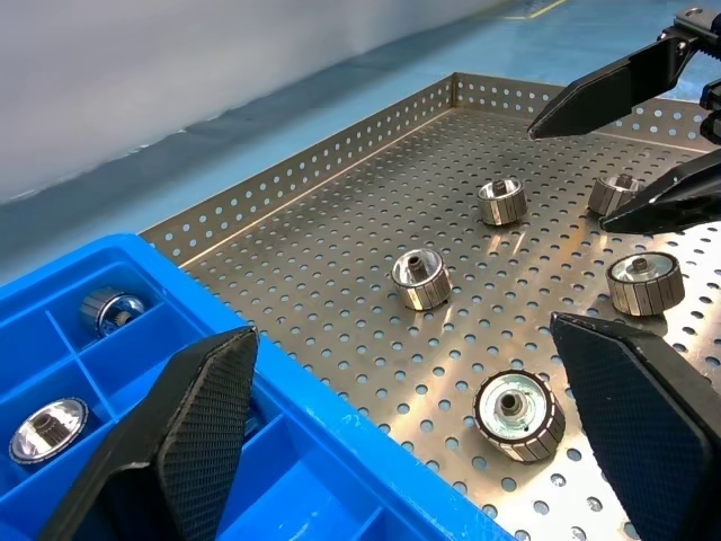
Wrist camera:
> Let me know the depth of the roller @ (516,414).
around 20.0 centimetres
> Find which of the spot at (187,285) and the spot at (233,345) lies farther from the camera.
the spot at (187,285)
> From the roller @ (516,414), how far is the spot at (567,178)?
around 25.1 centimetres
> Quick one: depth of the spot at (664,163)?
around 37.0 centimetres
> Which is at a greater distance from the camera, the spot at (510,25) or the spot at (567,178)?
the spot at (510,25)
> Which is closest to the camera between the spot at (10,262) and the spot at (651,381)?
the spot at (651,381)
